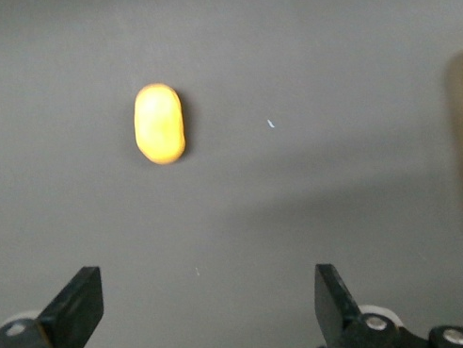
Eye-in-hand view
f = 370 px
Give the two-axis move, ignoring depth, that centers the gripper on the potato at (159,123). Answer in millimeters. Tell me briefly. 74 millimetres left and 72 millimetres up.
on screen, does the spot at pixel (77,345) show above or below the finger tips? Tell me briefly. The spot at pixel (77,345) appears below the finger tips in the 2D image.
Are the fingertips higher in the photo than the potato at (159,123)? No.
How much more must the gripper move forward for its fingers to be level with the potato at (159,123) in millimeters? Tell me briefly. I'd say 260 millimetres.
